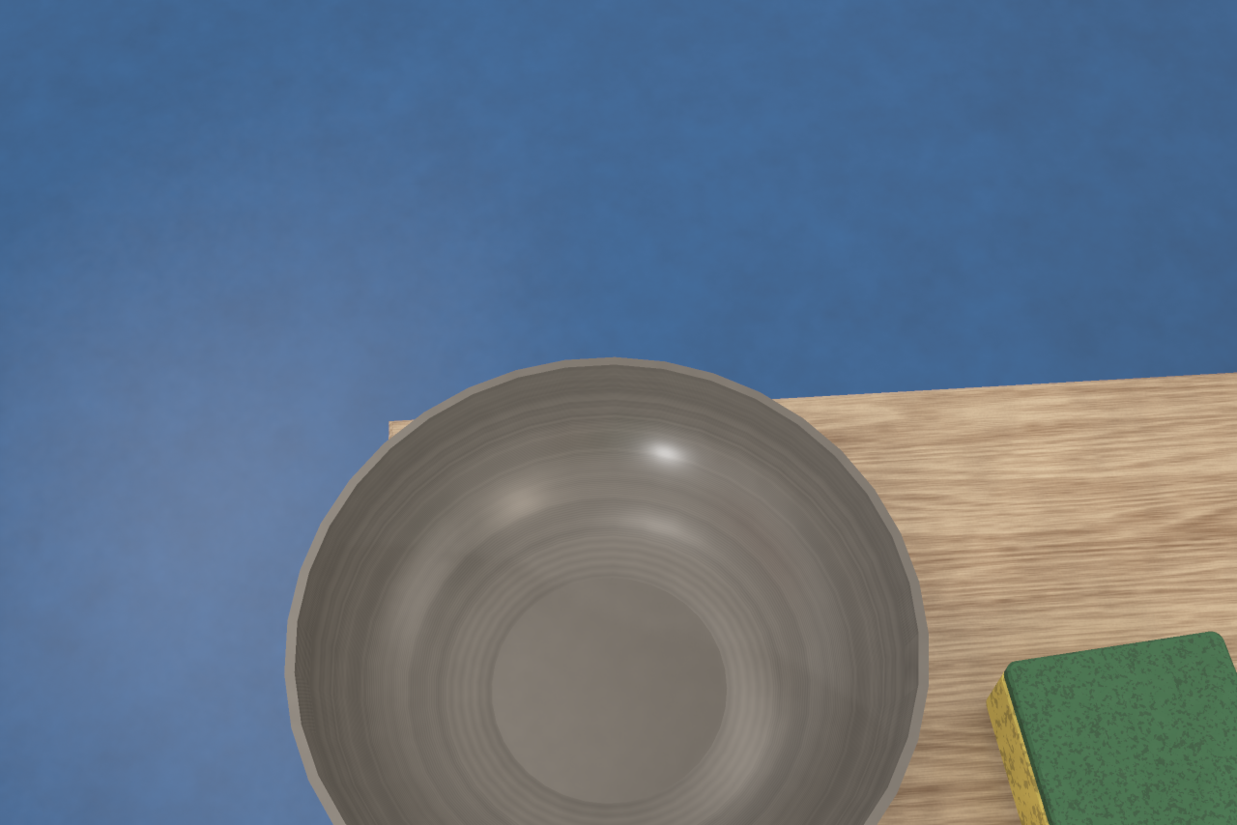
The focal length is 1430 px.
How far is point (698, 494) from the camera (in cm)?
49.8
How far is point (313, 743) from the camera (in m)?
0.42
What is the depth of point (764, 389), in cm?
139.9
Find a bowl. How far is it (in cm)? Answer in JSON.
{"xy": [607, 614], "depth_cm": 49.0}
